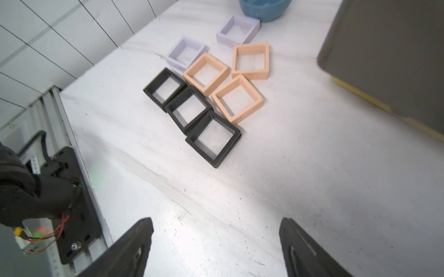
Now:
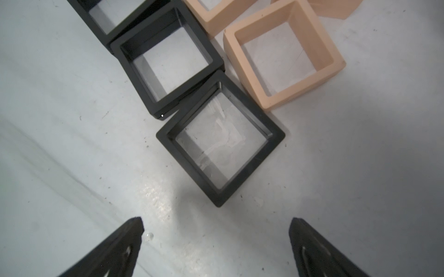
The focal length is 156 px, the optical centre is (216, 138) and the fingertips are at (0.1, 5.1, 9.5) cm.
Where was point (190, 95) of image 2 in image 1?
[198, 122]
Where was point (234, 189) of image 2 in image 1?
[221, 159]
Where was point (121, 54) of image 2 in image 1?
[168, 110]
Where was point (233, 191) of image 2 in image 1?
[221, 160]
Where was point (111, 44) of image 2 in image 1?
[164, 107]
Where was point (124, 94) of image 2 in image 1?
[168, 127]
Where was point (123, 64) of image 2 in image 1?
[169, 114]
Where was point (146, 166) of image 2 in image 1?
[180, 158]
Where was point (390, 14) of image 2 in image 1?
[287, 74]
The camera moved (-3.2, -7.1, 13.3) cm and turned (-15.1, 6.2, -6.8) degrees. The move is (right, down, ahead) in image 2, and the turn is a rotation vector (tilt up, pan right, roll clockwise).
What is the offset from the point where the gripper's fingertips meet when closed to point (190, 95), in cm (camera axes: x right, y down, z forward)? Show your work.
Same point in image 1: (198, 122)
Lens distortion: small
Corrected for the turn = (198, 122) rotated by (15.1, -6.2, 6.8) degrees = (184, 74)
Shift in y = 74 − 95 = -21 px
Pixels from centre = 74 − 138 = -64 px
Depth = (focal length × move down − pixels from centre × move ahead) ÷ shift = (156 × (-7.1) − (-64) × 13.3) ÷ (-21) = (-1107.6 − (-851.2)) ÷ (-21) = -256.4 ÷ (-21) = 12.2 cm
Right of the camera ≈ -2.0 cm
Down from the camera ≈ -3.2 cm
From the fingertips = (right, down, depth) − fingertips = (-2.0, -3.2, 12.2) − (0.1, 5.1, 9.5) = (-2.1, -8.3, 2.7) cm
Would the fingertips close on that exact spot? no
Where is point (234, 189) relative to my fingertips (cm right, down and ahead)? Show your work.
Same point in image 1: (221, 159)
Lens distortion: small
Corrected for the turn = (221, 159) rotated by (15.1, -6.2, 6.8) degrees = (204, 117)
Shift in y = 117 − 189 = -72 px
Pixels from centre = 117 − 138 = -21 px
Depth = (focal length × move down − pixels from centre × move ahead) ÷ shift = (156 × (-7.1) − (-21) × 13.3) ÷ (-72) = (-1107.6 − (-279.3)) ÷ (-72) = -828.3 ÷ (-72) = 11.5 cm
Right of the camera ≈ 1.3 cm
Down from the camera ≈ 3.5 cm
From the fingertips = (right, down, depth) − fingertips = (1.3, 3.5, 11.5) − (0.1, 5.1, 9.5) = (1.2, -1.6, 2.0) cm
Would the fingertips close on that exact spot? no
